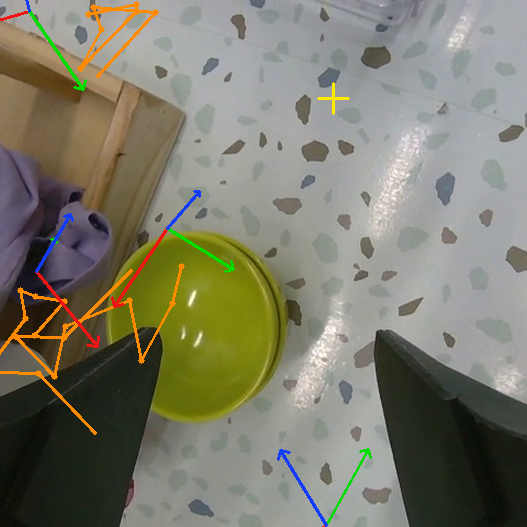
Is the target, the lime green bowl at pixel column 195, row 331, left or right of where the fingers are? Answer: Left
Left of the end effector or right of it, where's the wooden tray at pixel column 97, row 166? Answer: Left
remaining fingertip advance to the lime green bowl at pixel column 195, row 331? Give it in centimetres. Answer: 8.1 cm
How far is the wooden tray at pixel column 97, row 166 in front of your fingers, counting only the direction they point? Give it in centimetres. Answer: 16.0 cm
